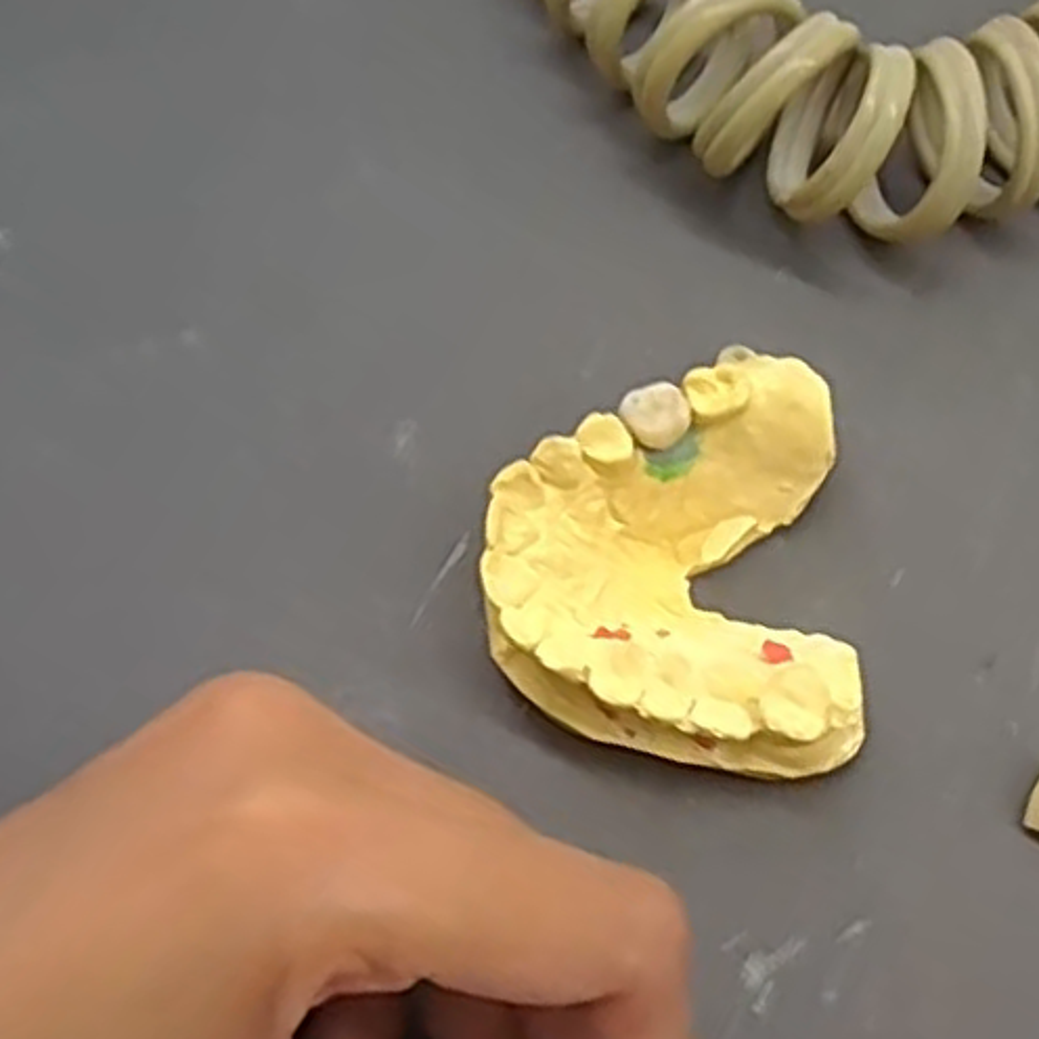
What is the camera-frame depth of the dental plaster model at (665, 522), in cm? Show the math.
Edge pixels: (732, 346), (729, 772)
Real size parallel to the image plane ≈ 7.0 cm
Size in the image = √((732 − 729)² + (772 − 346)²) = 426 px
Focal length ≈ 1260 px
Depth = focal length × real size / size in the image = 1260 × 7.0 / 426 = 20.7 cm
